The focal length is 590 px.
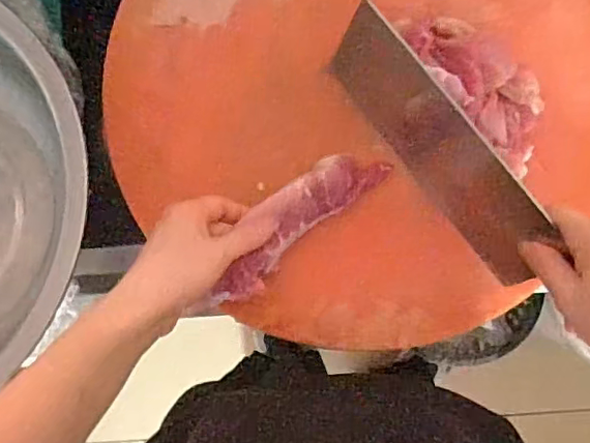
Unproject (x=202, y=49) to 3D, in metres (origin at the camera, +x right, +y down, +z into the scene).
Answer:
(-0.078, -0.146, 0.497)

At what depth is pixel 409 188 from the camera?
0.48 meters

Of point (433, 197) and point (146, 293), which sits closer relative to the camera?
point (146, 293)

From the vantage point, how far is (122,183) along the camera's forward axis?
48.5 cm

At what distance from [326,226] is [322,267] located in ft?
0.11

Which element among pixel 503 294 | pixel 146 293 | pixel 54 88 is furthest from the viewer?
pixel 503 294

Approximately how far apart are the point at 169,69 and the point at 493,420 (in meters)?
0.38

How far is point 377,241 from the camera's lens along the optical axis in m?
0.48

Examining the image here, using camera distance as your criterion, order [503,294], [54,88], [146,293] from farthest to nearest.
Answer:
[503,294]
[54,88]
[146,293]

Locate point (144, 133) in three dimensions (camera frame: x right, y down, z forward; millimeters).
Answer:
(-126, -74, 490)

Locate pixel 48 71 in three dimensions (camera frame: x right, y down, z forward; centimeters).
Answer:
(-17.6, -10.7, 41.9)

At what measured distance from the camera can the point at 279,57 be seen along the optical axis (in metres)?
0.50

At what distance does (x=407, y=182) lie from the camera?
476 mm

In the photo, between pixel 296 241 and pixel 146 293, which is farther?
pixel 296 241

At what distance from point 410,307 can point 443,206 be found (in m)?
0.09

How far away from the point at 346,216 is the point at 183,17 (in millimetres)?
216

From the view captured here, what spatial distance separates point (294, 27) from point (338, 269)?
0.686 feet

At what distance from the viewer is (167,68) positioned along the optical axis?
49.4cm

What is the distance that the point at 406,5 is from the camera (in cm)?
49.8

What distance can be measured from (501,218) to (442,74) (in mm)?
121

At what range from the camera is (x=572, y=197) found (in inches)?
18.59

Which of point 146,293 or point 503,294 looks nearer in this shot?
point 146,293

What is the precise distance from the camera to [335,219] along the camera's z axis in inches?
18.71
